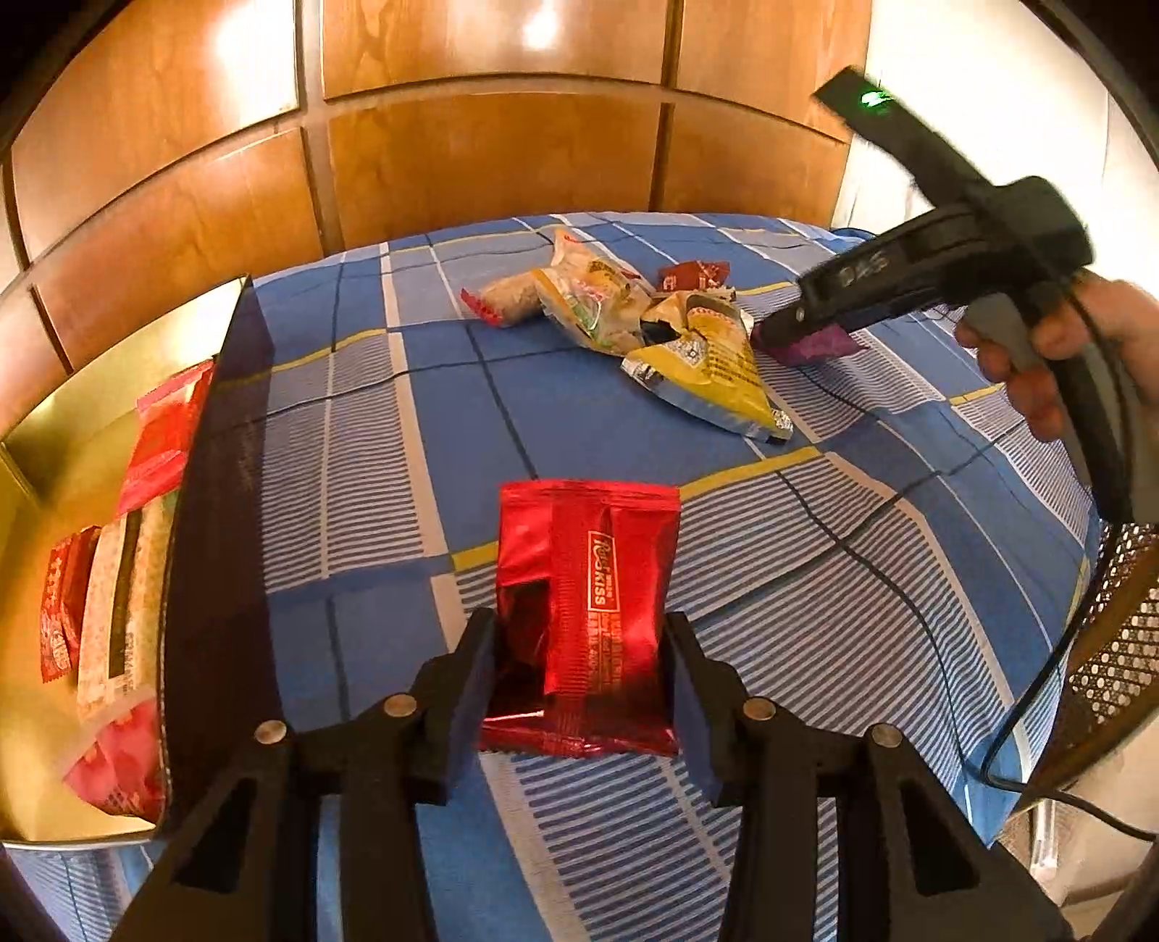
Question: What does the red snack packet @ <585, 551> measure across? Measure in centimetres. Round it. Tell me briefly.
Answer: To grasp the red snack packet @ <585, 551>, the gripper must open about 4 cm.

